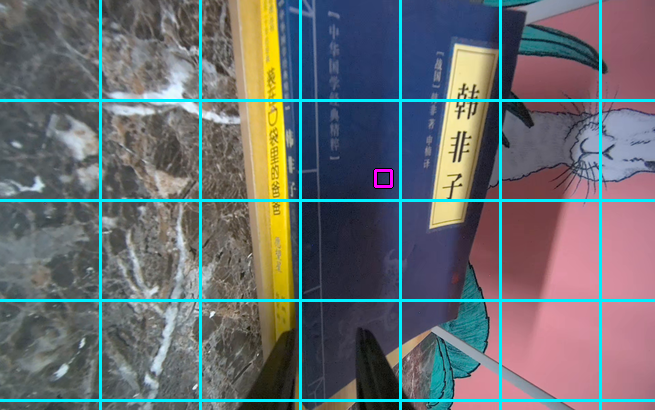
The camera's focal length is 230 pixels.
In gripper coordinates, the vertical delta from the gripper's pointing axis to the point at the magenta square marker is 2.0 inches up.
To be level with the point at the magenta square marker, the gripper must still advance 1.9 inches.
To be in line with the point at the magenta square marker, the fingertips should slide 1.2 inches right.
